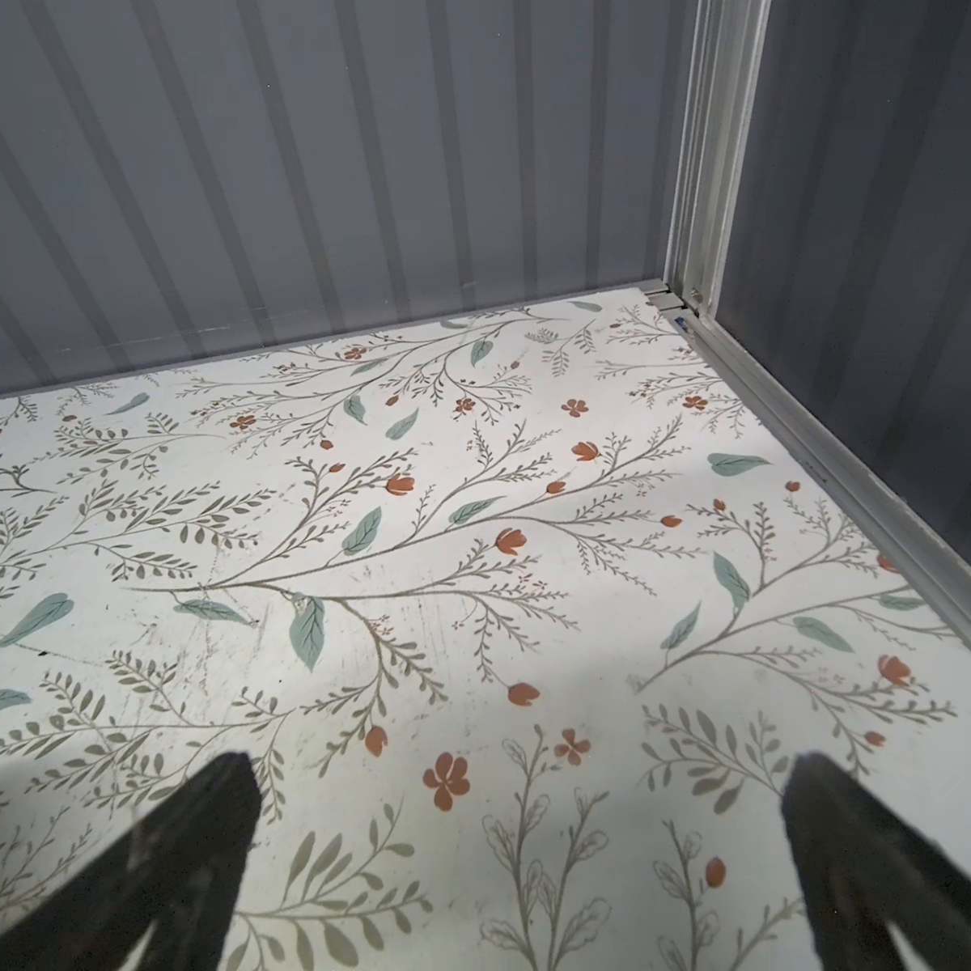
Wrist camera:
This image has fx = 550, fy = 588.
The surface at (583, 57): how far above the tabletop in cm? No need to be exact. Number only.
15
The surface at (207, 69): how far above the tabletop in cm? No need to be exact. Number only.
16
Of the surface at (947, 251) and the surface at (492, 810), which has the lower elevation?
surface at (492, 810)
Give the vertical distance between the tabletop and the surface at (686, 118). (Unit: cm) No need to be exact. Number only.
10
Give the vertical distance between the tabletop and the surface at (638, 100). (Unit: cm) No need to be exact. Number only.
12
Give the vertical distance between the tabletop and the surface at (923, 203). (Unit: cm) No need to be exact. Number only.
10
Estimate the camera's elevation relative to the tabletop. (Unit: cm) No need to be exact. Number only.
21
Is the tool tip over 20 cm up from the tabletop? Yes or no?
No.
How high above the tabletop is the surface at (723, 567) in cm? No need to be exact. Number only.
0
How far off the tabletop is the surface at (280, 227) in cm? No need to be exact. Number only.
7
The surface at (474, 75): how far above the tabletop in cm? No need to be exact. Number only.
14
